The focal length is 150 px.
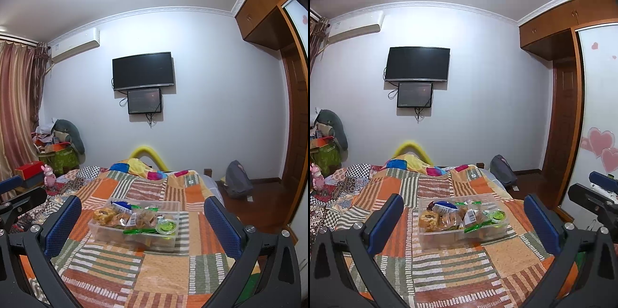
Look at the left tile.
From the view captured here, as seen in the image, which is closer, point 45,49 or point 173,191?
point 173,191

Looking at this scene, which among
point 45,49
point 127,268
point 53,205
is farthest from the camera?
point 45,49

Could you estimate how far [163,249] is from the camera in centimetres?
34.2

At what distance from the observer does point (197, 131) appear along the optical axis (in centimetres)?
168.8

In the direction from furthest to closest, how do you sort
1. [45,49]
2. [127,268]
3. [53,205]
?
[45,49]
[53,205]
[127,268]

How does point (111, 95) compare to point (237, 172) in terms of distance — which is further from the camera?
point (111, 95)

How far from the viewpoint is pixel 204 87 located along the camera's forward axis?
153.7 cm

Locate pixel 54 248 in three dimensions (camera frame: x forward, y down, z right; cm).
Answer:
(6.1, 5.9, -6.0)

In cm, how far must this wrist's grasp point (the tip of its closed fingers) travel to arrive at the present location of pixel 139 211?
27.2

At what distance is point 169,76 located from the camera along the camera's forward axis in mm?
1493

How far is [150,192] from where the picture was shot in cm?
78.7

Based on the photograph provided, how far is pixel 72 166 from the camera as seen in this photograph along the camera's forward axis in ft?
5.703

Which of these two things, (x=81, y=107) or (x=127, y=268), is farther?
(x=81, y=107)

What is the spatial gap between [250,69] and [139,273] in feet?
7.232

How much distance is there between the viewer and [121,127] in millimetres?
1786

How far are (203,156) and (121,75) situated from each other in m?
1.405

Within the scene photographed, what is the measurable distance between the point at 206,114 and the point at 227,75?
1.957 ft

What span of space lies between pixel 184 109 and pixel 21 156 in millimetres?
2167

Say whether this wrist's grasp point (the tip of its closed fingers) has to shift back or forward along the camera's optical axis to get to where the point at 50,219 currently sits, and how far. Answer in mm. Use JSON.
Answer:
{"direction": "back", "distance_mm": 56}

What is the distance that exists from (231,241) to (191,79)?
1.782 m

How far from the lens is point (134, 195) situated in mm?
752

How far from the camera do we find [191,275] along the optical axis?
24.1 centimetres

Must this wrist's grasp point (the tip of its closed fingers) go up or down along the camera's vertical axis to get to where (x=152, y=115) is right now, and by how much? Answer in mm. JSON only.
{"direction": "up", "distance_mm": 503}

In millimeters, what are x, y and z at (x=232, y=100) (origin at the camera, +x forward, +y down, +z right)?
(1527, -648, 965)

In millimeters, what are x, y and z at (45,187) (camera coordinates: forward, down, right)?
(998, 293, -950)

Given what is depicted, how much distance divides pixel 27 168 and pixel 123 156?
119.0 centimetres

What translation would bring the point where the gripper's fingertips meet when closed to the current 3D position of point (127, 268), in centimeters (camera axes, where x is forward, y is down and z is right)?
(14.7, 24.3, -4.9)
